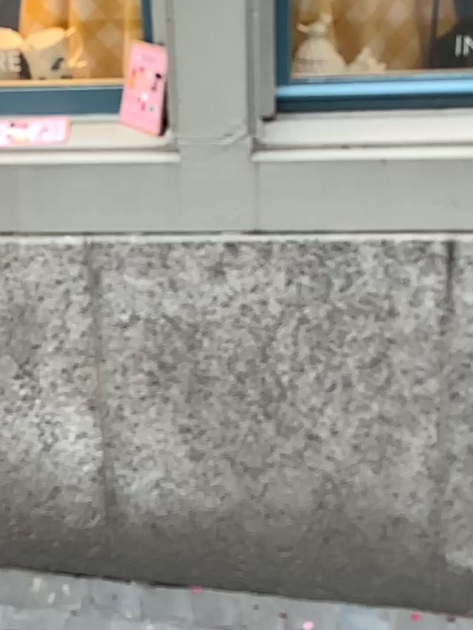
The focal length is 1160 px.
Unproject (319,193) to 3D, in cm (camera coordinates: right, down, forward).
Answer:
(14, -21, 198)

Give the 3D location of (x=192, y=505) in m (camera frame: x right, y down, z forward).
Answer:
(-0.09, 0.36, 2.26)

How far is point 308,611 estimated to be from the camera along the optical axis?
2.29 metres

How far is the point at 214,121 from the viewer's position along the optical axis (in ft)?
6.35

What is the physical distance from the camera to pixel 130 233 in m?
2.03

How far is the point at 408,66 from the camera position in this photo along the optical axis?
221 cm

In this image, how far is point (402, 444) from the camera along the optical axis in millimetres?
2179

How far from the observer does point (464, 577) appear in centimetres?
230

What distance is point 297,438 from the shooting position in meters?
2.18

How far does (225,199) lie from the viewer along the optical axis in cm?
199

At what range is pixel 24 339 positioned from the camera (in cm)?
212

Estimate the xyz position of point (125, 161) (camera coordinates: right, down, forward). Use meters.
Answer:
(-0.19, -0.27, 1.98)
